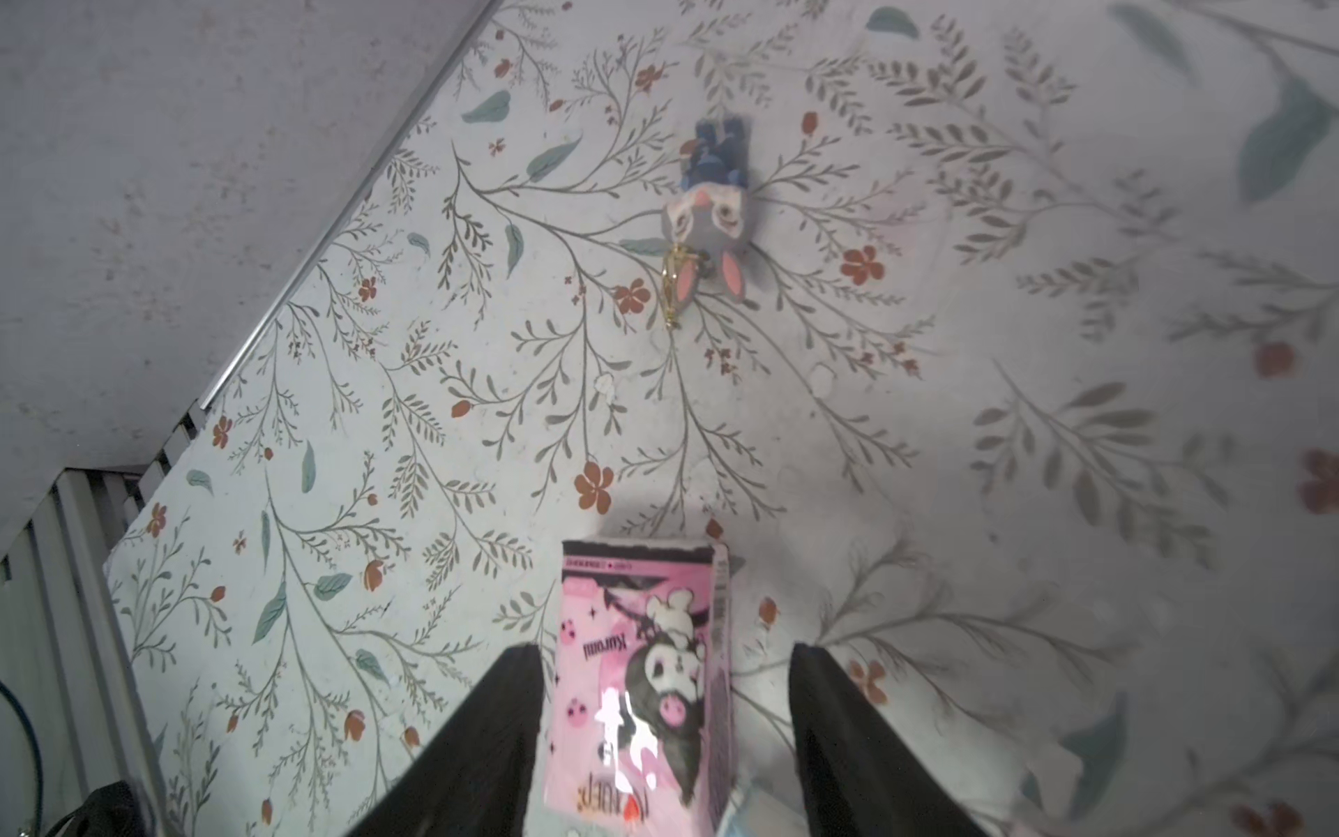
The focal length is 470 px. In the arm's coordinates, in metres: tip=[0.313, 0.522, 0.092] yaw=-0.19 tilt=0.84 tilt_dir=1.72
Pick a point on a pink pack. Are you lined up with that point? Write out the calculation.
Pink pack: pixel (646, 696)
Spot straight below the gripper: (721, 645)
Gap right in the image ≈ -0.020 m
Gap up in the image ≈ -0.013 m
Image right, in the arm's axes = (cos(yaw), sin(yaw)) = (cos(-0.19), sin(-0.19)) = (0.982, -0.189)
Image up, in the arm's axes = (-sin(yaw), cos(yaw)) = (0.189, 0.982)
Move = gap right * image right + gap up * image up = -0.020 * (0.982, -0.189) + (-0.013) * (0.189, 0.982) = (-0.022, -0.009) m
Target = tip + move = (0.313, 0.522) + (-0.022, -0.009) = (0.291, 0.513) m
Distance to move = sqrt((-0.022)^2 + (-0.009)^2) = 0.024 m
Lined up (within 0.02 m)? 0.024 >= 0.02, so no
